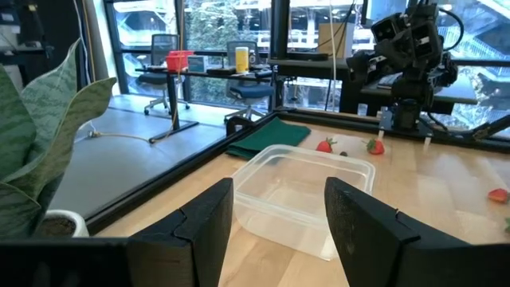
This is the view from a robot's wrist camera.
**How far off is the tupperware near (307,179) from whoever took this picture? A rough figure will do. Say it as you would aloud.**
Forty-four centimetres

**For the next grasp on the tupperware near (307,179), shift left or shift right?**
Right

